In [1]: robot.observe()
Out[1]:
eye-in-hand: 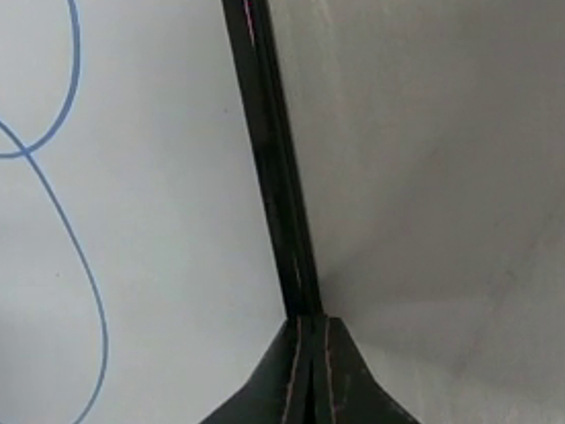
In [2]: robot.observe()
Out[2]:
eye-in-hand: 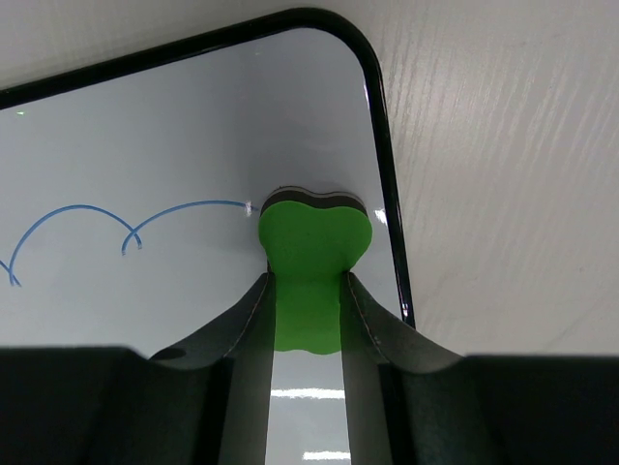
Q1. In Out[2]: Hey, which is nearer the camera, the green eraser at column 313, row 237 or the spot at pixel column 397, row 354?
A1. The spot at pixel column 397, row 354

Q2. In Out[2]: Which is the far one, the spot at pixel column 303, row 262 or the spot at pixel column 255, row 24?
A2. The spot at pixel column 303, row 262

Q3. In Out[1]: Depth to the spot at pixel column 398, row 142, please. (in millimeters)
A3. 135 mm

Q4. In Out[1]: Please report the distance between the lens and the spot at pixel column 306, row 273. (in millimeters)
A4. 153 mm

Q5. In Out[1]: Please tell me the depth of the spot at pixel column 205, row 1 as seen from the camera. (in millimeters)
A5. 140 mm

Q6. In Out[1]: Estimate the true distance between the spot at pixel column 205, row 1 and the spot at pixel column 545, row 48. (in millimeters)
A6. 58 mm

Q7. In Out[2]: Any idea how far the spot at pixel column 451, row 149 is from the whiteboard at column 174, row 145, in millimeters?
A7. 106 mm

